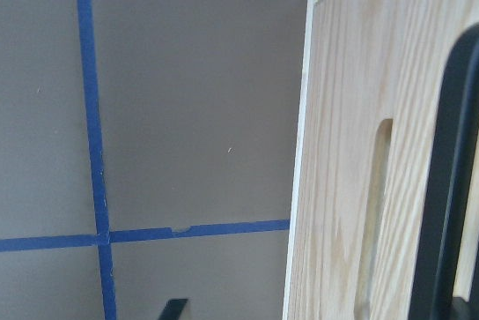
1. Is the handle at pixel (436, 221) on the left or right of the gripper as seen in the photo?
right
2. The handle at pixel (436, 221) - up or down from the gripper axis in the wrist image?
up
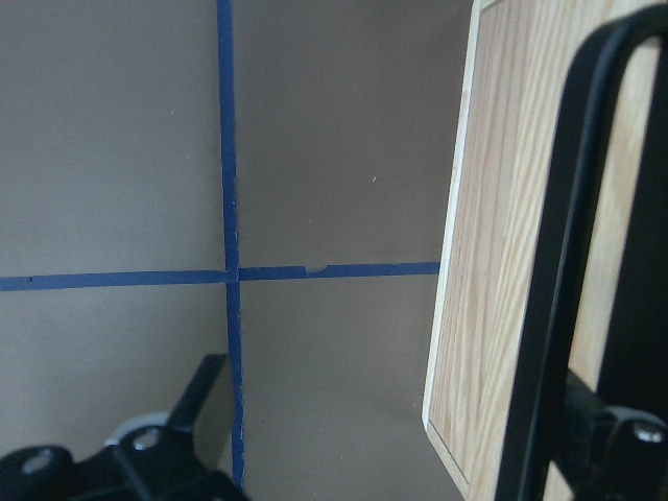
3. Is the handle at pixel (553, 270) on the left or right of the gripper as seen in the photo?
right
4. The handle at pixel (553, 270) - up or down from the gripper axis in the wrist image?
up
